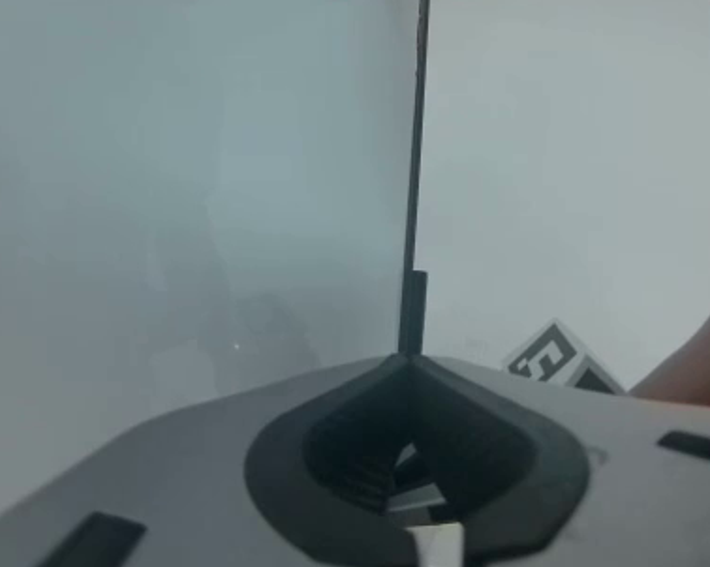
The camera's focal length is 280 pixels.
which of pixel [446, 299] and pixel [532, 301] does the camera see from farther away Answer: pixel [446, 299]
Less than 30 cm between the lens and pixel [598, 139]? Write 1 for yes and 0 for no. Answer: 0
How far is pixel [447, 160] from where the picture was taken? Answer: roughly 84 cm
Going by depth from the camera, is pixel [290, 256] the nearer one relative to pixel [478, 320]? Write 1 for yes and 0 for no. Answer: 1
Work out how far pixel [479, 151] is from the camera's viewpoint. Answer: roughly 79 cm
